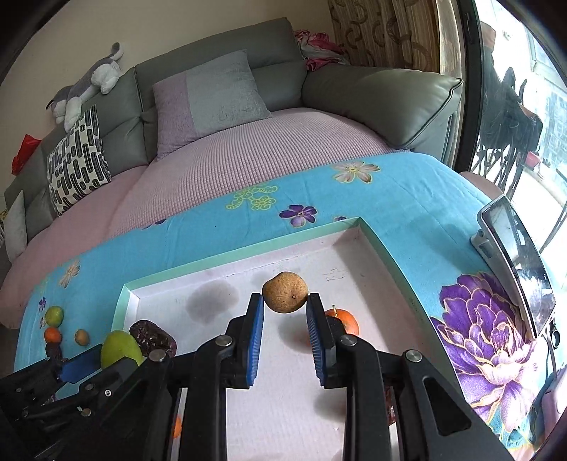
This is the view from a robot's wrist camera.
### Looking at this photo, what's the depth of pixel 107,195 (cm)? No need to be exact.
57 centimeters

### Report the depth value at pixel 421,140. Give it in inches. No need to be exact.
16 inches

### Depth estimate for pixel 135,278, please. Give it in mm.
261 millimeters

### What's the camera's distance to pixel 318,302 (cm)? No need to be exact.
11 centimeters

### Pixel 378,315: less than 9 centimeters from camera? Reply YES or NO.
NO

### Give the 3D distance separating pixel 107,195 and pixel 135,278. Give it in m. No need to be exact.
0.55 meters

